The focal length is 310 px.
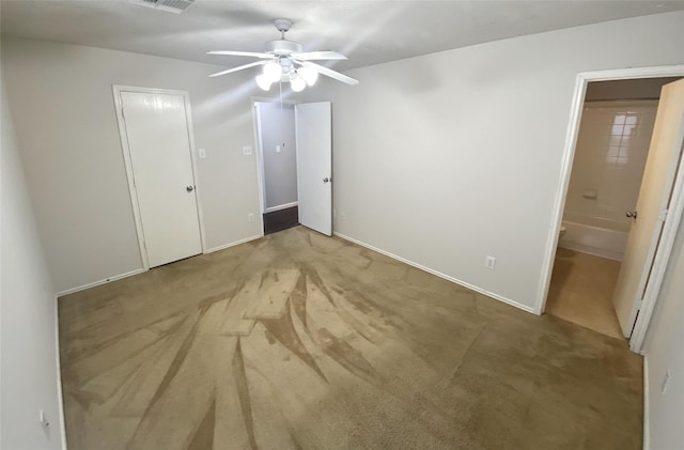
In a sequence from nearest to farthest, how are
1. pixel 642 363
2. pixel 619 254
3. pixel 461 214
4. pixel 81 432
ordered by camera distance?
1. pixel 81 432
2. pixel 642 363
3. pixel 461 214
4. pixel 619 254

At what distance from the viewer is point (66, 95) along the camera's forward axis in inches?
112

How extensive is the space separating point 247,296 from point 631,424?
2.94 metres

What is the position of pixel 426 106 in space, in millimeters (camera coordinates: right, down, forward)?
(893, -1247, 3244)

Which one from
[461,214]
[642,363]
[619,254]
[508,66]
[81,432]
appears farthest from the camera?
[619,254]

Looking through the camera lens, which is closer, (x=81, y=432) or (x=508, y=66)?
(x=81, y=432)

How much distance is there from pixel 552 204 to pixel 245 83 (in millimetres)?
3753

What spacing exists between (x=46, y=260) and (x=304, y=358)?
2681 millimetres

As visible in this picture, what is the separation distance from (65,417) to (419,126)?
11.9 ft

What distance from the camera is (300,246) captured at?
438 centimetres

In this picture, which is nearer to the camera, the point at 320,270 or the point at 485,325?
the point at 485,325

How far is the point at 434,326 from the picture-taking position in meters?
2.63

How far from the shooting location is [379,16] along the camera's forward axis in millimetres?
2082

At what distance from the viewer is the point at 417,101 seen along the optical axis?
331cm

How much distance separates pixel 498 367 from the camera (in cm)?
219

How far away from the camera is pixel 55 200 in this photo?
294cm

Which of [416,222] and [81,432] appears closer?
[81,432]

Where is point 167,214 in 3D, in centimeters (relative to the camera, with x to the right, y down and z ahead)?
(-210, -13, 371)

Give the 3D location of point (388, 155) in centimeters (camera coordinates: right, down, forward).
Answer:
(56, -84, 374)

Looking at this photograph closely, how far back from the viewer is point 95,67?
2.96 metres

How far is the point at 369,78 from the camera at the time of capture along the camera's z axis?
3756mm

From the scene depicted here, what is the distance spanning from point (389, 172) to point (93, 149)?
3.14 m

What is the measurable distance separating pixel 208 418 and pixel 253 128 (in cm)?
352
